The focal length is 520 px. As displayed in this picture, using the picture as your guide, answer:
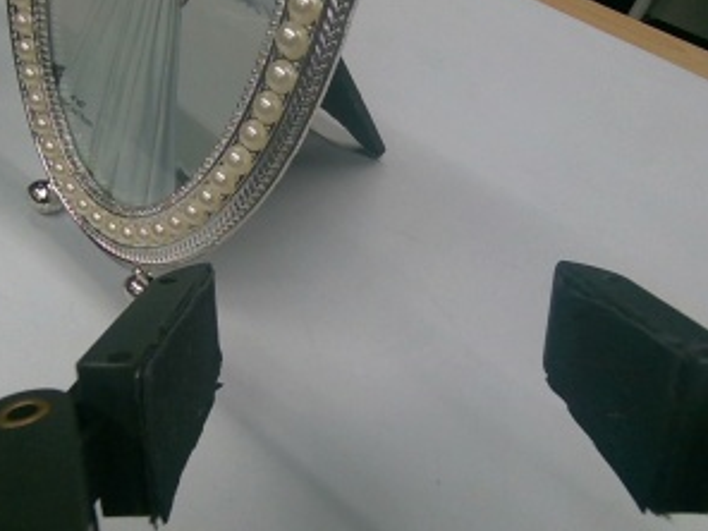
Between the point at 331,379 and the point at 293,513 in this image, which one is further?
the point at 331,379

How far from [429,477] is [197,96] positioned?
4.93 inches

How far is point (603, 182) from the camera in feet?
0.840

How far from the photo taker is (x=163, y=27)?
0.453 feet

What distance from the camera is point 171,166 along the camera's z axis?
0.147 metres

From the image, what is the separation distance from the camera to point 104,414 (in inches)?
2.56

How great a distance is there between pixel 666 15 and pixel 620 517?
1.717 m

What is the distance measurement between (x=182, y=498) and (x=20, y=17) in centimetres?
15.7

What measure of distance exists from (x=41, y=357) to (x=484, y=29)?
0.308 metres

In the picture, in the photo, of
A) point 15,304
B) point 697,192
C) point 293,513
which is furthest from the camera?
point 697,192

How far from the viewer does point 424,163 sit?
240mm

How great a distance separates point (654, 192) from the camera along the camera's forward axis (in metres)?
0.259

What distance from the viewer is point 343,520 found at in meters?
0.141

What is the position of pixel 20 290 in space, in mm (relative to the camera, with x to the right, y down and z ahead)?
(-108, 8, 164)

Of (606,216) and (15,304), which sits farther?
(606,216)

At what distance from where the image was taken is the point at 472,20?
336mm

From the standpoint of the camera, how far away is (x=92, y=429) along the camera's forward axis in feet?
0.214

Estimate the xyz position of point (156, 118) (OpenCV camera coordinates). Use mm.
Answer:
(-56, -42, 146)

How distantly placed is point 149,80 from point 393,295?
107 mm

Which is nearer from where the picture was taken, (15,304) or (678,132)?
(15,304)

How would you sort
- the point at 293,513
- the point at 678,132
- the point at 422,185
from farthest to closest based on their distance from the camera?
the point at 678,132, the point at 422,185, the point at 293,513

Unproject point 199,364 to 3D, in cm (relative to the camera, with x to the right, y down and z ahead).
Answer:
(-2.6, 1.6, 8.6)

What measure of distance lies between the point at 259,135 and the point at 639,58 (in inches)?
12.84
